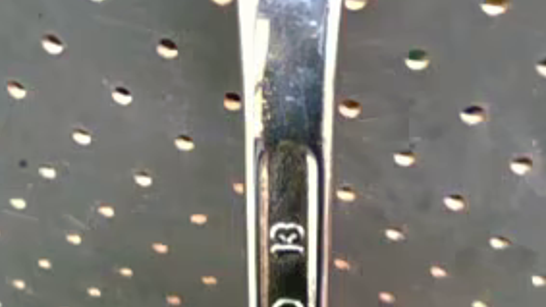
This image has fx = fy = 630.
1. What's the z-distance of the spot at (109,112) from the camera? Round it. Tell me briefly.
15 cm from the camera.
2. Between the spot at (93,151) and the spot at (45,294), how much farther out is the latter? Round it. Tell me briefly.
Roughly 5 cm.
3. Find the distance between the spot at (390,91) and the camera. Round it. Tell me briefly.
Roughly 13 cm.
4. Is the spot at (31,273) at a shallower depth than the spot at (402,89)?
no
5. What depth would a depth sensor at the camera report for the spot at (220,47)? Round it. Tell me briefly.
About 13 cm from the camera.
